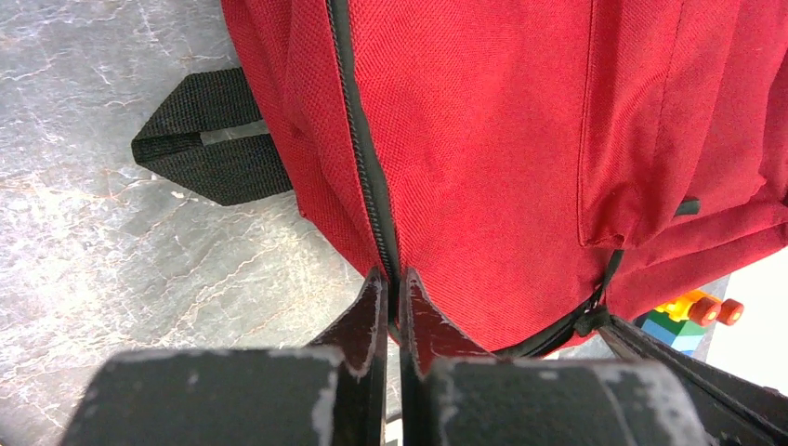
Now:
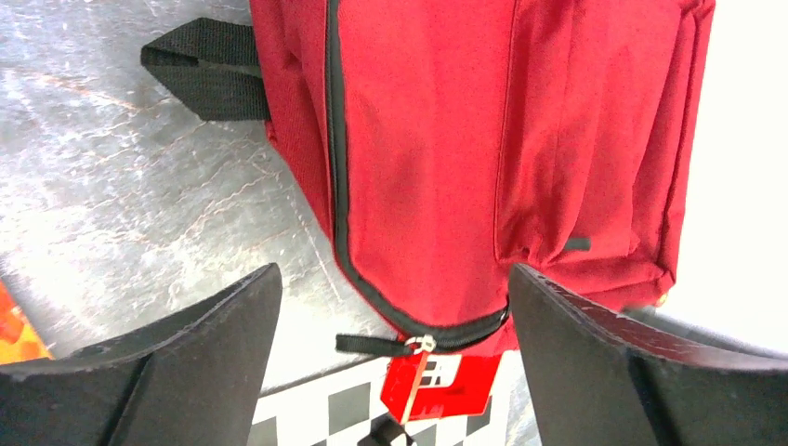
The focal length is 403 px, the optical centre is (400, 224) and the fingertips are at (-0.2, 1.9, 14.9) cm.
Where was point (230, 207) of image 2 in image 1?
[227, 290]
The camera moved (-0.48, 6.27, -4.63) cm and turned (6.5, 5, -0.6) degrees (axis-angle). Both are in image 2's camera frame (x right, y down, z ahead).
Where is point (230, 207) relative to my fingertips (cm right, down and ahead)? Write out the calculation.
Match in image 1: (227, 290)
Lens distortion: small
With the camera's turn undone = (227, 290) rotated by (-6.5, -5, 0.6) degrees = (177, 340)
Shift in y = 340 - 207 = 133 px
Pixels from centre = 340 - 224 = 116 px
Depth = (focal length · move down - pixels from centre · move ahead) / shift = (403 · 6.27 - 116 · (-4.63)) / 133 = (2526.81 - (-537.08)) / 133 = 3063.89 / 133 = 23.0 cm
Right of the camera = (x - centre x) · depth / focal length = (230 - 400) · 23.0 / 403 = -9.7 cm
Down from the camera = (y - centre y) · depth / focal length = (207 - 224) · 23.0 / 403 = -1.0 cm
Offset = (right, down, depth) - fingertips = (-9.7, -1.0, 23.0) - (-0.2, 1.9, 14.9) = (-9.5, -2.9, 8.1) cm
Between the fingers? no
